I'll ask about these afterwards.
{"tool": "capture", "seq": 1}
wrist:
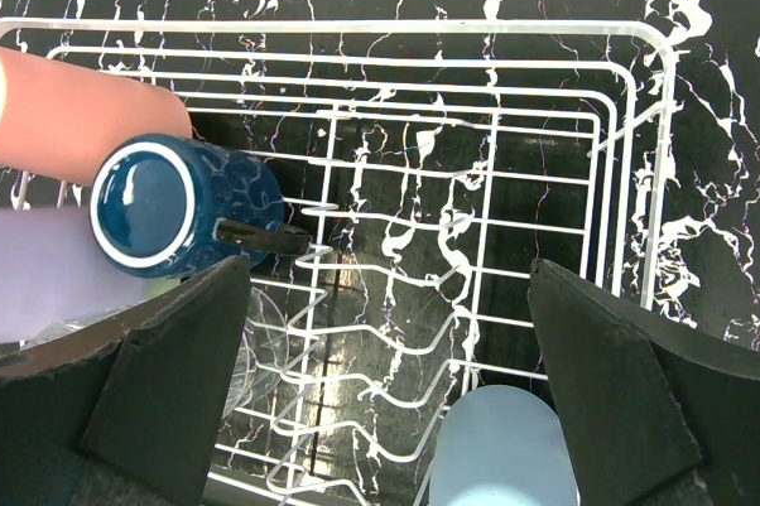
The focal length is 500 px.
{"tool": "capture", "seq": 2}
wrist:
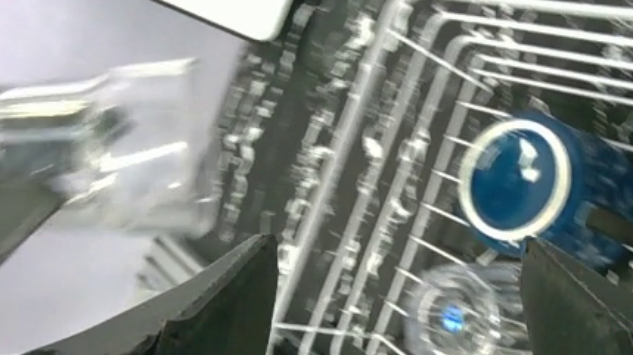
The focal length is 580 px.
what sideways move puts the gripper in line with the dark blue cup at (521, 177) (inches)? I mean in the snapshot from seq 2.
right: 2.8 inches
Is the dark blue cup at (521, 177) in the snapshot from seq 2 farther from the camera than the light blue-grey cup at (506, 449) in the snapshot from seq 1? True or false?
true
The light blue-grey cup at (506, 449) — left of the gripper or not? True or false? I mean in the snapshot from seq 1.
false
